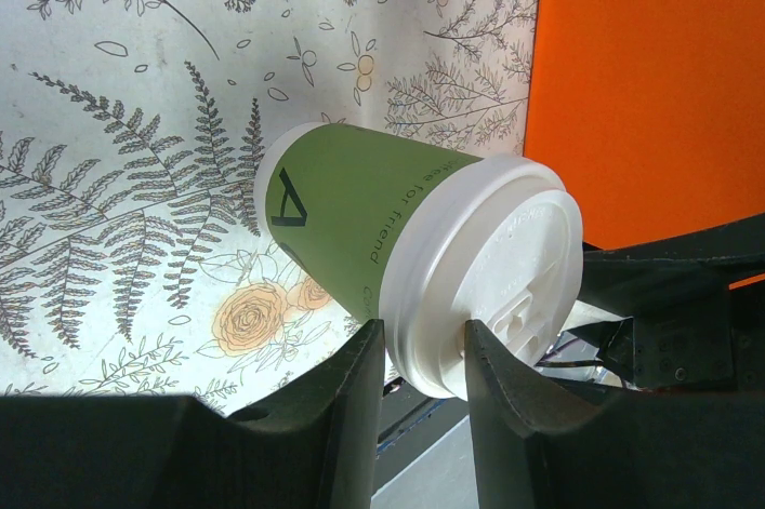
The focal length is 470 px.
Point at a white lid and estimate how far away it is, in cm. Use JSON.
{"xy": [486, 259], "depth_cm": 13.6}
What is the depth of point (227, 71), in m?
0.173
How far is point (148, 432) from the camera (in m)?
0.033
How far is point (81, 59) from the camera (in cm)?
14.0
